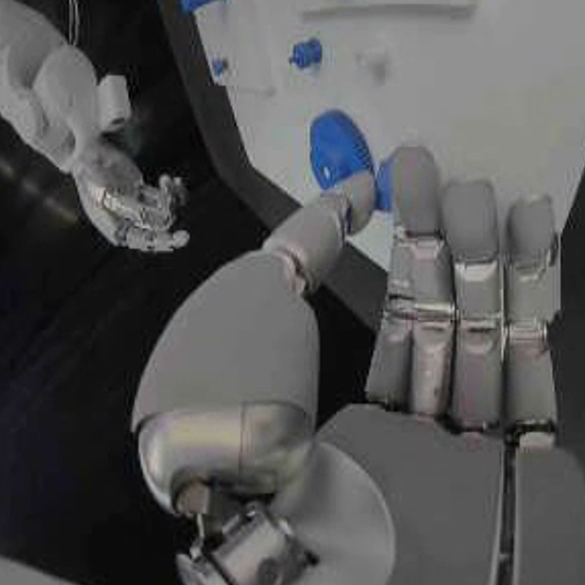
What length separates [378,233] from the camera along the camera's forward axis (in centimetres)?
21.0

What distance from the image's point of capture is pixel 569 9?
0.038m

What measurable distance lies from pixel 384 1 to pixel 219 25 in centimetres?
21.5

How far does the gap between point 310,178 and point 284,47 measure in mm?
107

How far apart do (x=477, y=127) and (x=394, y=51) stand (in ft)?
0.168

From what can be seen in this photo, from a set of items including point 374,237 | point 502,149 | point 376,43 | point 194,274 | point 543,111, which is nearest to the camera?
point 543,111

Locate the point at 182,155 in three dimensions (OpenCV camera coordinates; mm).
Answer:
(-569, -520, 1298)

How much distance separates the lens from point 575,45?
0.140ft

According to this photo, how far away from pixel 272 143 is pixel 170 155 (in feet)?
3.881

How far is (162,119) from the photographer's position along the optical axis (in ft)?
3.684

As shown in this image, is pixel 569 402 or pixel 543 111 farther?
pixel 569 402

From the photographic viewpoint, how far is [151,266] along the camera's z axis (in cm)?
115.9

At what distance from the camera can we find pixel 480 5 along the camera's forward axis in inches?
2.49

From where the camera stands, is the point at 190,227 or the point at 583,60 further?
the point at 190,227

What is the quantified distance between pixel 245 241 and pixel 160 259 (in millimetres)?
413

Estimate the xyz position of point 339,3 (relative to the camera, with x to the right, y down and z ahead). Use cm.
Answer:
(1.8, -11.7, 10.9)

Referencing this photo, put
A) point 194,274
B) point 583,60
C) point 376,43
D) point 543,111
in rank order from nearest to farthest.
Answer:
point 583,60
point 543,111
point 376,43
point 194,274

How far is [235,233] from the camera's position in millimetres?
1102

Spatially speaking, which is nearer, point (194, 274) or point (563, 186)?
point (563, 186)

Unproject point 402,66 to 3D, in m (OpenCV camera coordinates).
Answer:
(0.050, -0.088, 0.110)

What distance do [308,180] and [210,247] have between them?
0.895 m

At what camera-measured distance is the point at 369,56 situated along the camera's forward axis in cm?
11.1

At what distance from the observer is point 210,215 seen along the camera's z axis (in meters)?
1.235
